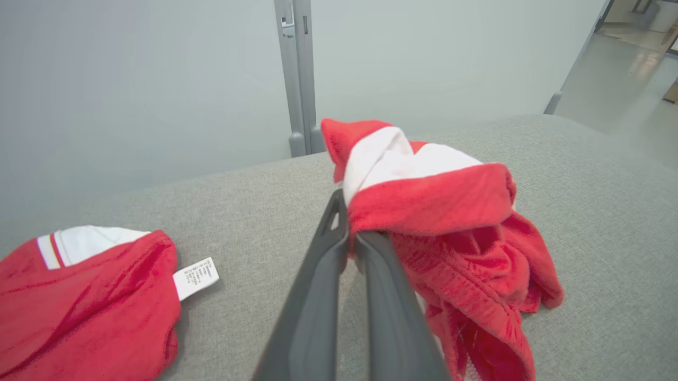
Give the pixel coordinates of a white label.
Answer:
(195, 277)

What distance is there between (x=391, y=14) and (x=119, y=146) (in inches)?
26.49

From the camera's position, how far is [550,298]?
0.20 metres

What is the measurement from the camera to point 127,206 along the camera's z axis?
31.0 centimetres

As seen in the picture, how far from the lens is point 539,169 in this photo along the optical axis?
0.35 m

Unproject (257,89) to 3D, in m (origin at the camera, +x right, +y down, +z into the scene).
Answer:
(-0.185, -0.206, 0.574)

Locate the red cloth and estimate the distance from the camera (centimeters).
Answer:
[439, 211], 8.7 centimeters

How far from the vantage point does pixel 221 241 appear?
0.845ft

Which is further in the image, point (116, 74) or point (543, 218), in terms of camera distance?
point (116, 74)

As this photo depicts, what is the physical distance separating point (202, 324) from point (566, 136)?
0.59 m

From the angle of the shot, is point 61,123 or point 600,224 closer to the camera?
point 600,224

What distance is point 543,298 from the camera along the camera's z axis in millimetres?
203

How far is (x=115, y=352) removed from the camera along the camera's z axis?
0.16 m

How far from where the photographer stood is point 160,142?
57.2cm

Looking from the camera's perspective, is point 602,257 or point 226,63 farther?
point 226,63

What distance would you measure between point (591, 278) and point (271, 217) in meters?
0.32

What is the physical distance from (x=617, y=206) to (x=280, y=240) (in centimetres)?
40.7

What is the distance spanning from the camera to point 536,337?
191 mm

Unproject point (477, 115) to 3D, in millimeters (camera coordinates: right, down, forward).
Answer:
(471, -225, 874)
